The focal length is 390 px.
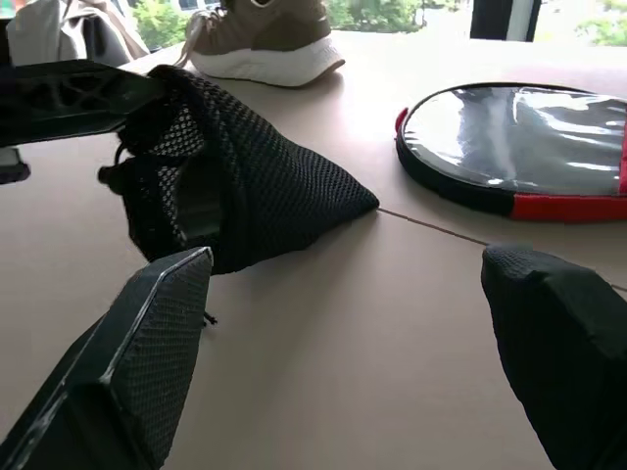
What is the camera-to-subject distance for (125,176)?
172 mm

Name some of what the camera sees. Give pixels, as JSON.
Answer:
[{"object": "soft black mesh drawstring pouch", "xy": [236, 186]}]

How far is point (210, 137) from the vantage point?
17.0 cm

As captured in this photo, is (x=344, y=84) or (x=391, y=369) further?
(x=344, y=84)

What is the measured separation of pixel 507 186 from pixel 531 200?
0.016 metres

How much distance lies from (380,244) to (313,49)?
282mm

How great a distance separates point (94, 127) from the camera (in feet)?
0.552

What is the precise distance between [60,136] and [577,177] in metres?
0.278

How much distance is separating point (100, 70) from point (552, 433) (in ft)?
0.628

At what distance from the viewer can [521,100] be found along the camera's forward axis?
0.318 meters

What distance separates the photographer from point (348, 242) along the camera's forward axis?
236mm

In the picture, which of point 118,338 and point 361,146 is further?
point 361,146

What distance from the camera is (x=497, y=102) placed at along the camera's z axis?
321 millimetres

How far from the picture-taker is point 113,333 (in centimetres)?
6.1

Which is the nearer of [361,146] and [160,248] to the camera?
[160,248]

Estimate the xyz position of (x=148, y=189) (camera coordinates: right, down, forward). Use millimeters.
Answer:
(-71, -21, 173)

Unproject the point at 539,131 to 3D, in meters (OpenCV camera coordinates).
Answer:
(0.167, -0.075, 0.278)

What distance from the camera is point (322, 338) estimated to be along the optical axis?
0.184 m
